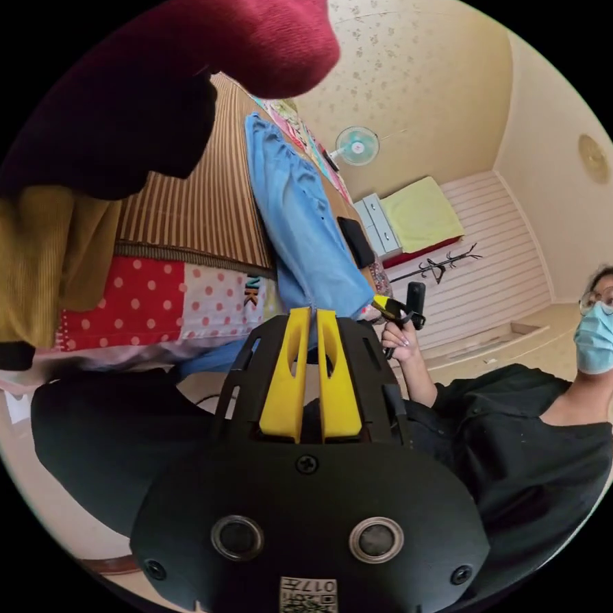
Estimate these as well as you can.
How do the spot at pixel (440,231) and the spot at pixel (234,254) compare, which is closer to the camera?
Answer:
The spot at pixel (234,254)
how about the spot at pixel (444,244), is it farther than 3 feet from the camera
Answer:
Yes
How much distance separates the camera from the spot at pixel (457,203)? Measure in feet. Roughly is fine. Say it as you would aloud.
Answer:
Seven feet
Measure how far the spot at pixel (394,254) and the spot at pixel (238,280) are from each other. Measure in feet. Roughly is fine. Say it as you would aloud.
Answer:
Eight feet
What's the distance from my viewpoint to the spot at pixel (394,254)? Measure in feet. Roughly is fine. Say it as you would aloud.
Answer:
Eight feet
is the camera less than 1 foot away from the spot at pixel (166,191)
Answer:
Yes
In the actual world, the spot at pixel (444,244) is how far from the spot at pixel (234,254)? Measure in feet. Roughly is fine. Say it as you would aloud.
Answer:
Nine feet
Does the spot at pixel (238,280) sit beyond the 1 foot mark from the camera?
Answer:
No
